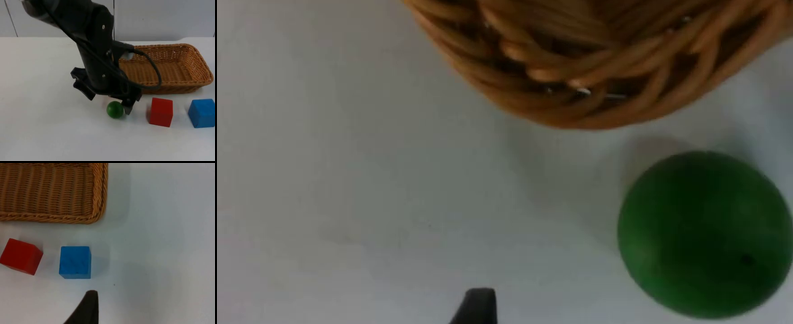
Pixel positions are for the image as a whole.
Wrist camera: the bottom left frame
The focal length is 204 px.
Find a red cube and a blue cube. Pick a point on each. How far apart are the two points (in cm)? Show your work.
Red cube: pixel (21, 256), depth ≈ 35.6 cm
Blue cube: pixel (75, 262), depth ≈ 34.7 cm
Offset in the image plane ≈ 9.5 cm
Depth offset = 35.6 - 34.7 = 0.9 cm
Distance = √(offset in the image plane² + depth offset²) = √(9.5² + 0.9²) = 9.5 cm
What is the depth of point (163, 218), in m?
0.427
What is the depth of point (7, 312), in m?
0.371
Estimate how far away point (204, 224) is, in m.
0.421
